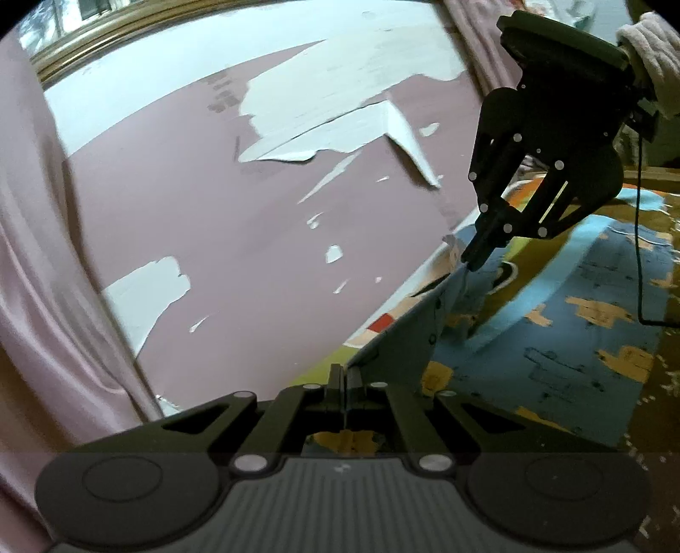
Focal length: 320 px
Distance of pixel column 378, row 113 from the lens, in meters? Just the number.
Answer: 0.481
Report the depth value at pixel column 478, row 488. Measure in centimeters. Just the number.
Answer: 4.7
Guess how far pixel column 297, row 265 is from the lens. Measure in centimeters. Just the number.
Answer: 44.5
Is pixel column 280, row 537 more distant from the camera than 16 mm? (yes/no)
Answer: yes
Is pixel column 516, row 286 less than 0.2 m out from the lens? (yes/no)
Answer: no
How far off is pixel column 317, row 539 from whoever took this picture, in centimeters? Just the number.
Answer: 3.7
